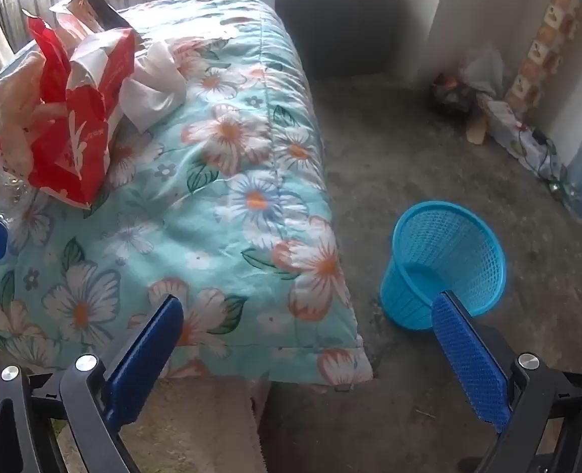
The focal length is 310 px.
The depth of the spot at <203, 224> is 208 millimeters.
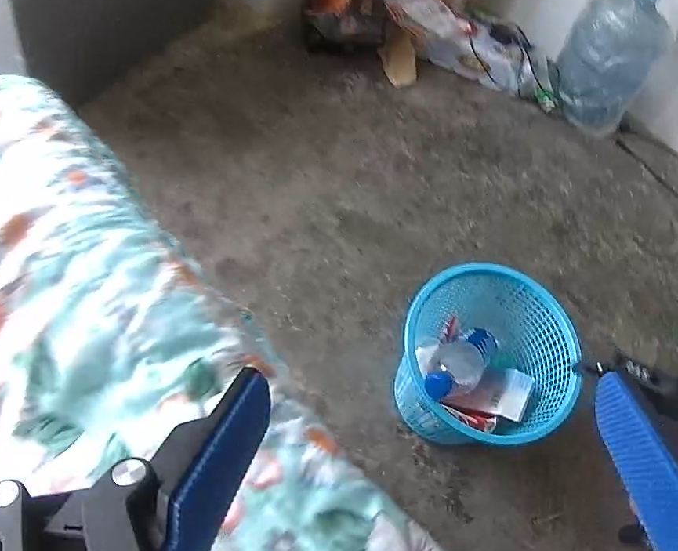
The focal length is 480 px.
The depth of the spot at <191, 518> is 77 millimeters.
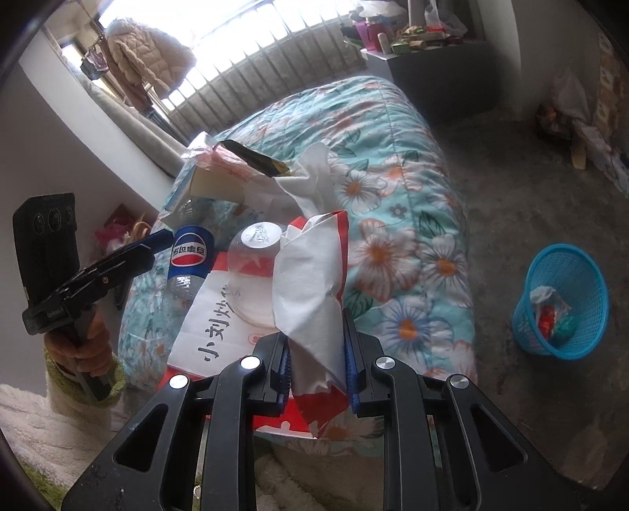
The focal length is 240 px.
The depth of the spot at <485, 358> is 492 millimeters.
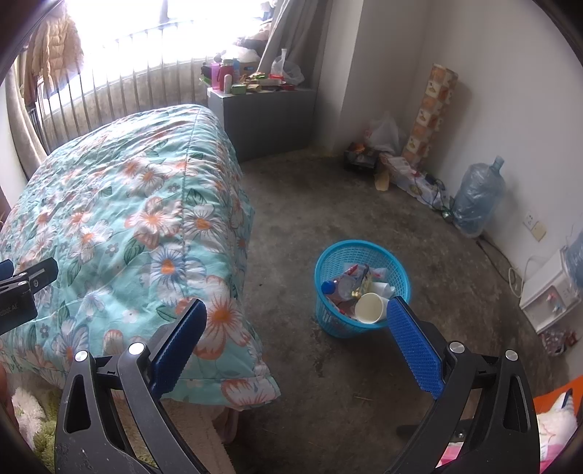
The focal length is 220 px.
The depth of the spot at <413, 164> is 1250 millimeters.
